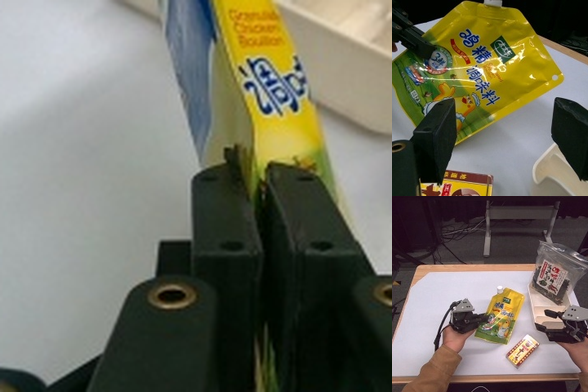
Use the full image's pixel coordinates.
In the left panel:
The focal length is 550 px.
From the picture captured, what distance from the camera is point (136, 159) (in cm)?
27.0

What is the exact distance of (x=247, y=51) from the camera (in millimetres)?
115

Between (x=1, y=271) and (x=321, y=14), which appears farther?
(x=321, y=14)

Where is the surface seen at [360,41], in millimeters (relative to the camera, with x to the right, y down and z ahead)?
(79, -74, 268)

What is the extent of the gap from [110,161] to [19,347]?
102 mm

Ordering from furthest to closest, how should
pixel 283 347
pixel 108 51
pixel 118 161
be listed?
pixel 108 51, pixel 118 161, pixel 283 347

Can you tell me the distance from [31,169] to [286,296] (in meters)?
0.199

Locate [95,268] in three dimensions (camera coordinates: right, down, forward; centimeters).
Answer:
(-4.1, 3.0, 22.4)

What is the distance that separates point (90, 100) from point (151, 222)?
0.283 feet

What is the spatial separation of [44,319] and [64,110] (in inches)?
4.74

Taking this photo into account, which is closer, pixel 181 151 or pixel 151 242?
pixel 151 242

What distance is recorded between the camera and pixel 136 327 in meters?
0.066

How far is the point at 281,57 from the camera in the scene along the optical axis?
0.118 metres

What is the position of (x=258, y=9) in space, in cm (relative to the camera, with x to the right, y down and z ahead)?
(1.3, -4.0, 12.1)

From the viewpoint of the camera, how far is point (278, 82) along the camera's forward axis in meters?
0.115

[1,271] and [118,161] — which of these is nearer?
[1,271]

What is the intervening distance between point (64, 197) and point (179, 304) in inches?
7.34

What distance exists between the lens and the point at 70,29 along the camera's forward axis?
33.5 centimetres

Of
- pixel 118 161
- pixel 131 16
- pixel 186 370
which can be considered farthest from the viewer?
pixel 131 16

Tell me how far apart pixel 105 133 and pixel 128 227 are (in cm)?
6.1

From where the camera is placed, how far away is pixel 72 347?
0.656 ft

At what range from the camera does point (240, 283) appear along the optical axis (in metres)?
0.079

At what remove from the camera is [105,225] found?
0.240 m
